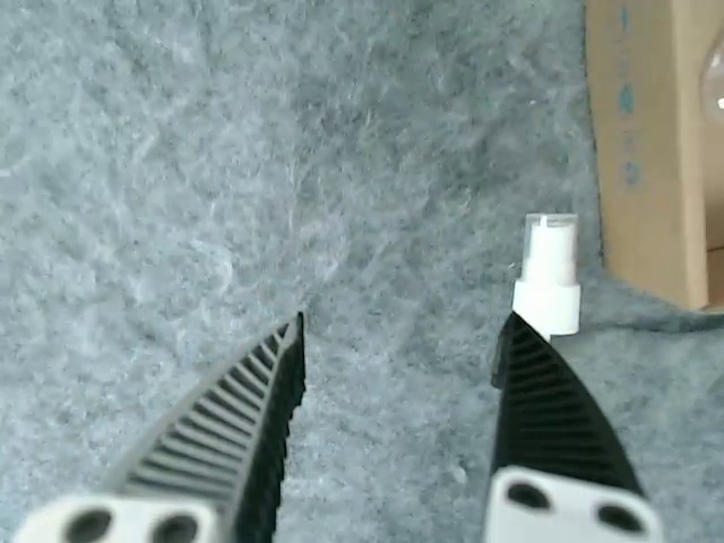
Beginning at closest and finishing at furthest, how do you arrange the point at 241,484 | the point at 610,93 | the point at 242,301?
the point at 241,484 < the point at 610,93 < the point at 242,301

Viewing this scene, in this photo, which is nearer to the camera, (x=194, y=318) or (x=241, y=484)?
(x=241, y=484)

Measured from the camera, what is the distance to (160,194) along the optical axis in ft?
0.63

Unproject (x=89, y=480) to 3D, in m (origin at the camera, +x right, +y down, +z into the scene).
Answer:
(-0.110, 0.083, 0.208)

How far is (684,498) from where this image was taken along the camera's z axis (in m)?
0.21

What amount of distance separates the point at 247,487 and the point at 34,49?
0.612 ft

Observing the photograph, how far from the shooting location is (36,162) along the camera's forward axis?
0.19m

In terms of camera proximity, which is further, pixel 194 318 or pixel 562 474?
pixel 194 318

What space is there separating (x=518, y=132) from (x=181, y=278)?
0.14 meters

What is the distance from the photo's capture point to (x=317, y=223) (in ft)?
0.63

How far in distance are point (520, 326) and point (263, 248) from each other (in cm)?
10.5

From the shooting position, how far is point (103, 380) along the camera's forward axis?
0.662 feet

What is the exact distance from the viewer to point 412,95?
0.18m

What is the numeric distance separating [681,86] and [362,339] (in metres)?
0.13

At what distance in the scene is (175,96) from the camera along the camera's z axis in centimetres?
18.7

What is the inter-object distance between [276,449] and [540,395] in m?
0.05

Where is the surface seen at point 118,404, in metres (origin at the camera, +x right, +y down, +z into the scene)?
(-0.096, 0.051, 0.203)

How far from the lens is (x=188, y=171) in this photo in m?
0.19

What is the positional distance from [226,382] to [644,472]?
18.0cm

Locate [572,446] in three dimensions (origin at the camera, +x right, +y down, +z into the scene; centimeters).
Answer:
(3.7, 2.9, 8.8)

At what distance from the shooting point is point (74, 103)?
18.9cm

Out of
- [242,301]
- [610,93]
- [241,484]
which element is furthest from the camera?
[242,301]

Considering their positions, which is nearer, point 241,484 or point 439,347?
point 241,484
